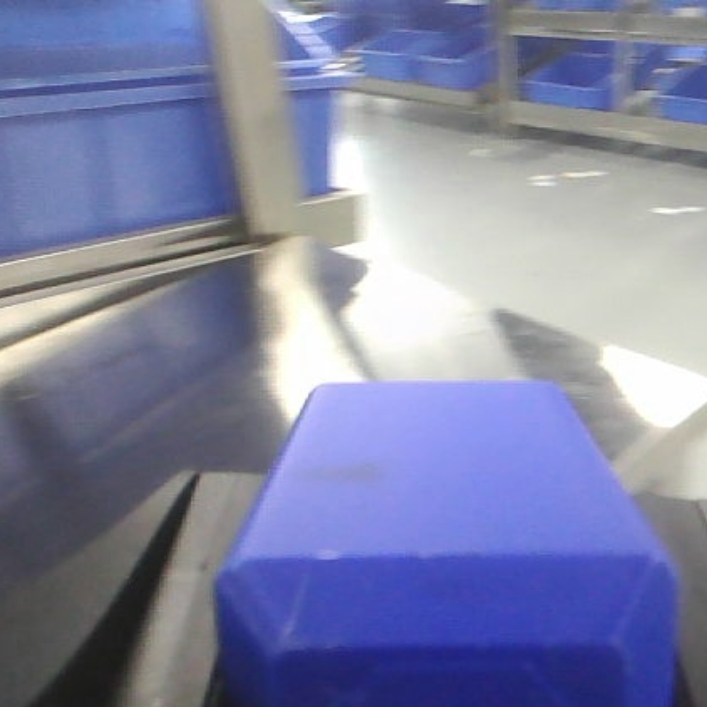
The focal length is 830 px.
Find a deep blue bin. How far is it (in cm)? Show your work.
Pixel: (448, 587)
Edges: (216, 593), (676, 593)
Size in pixels = 676 − 216 = 460 px
True size ≈ 4.1 cm
Distance = focal length × true size / size in pixels = 830 × 4.1 / 460 = 7.4 cm
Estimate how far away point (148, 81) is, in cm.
85.9
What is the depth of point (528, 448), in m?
0.10
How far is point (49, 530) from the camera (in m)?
0.48
